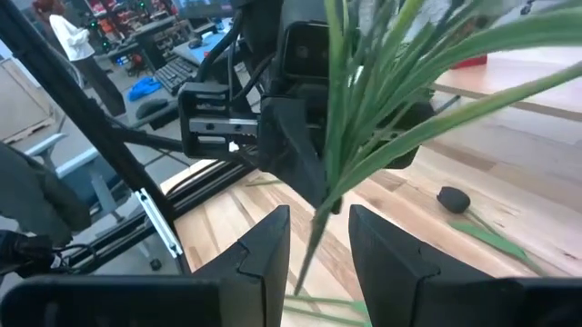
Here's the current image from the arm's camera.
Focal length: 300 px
Which is further off, the point at (178,270) or the point at (253,257)? Reply in plain English.
=> Comparing how far the point at (178,270) and the point at (253,257) are from the camera, the farther is the point at (178,270).
Quick one: how much further out is the point at (477,165) than the point at (504,266)? Reply in plain English.
=> Taking the point at (504,266) as the reference, the point at (477,165) is farther away by 5.5 inches.
How far away from the viewer does the point at (334,304) sit? Reply in plain English.
=> The camera depth at the point at (334,304) is 15.9 inches.
Which is nearest the camera out of the point at (135,118) and the point at (232,91)? Reply in plain English.
=> Of the two, the point at (135,118) and the point at (232,91), the one nearest the camera is the point at (232,91).
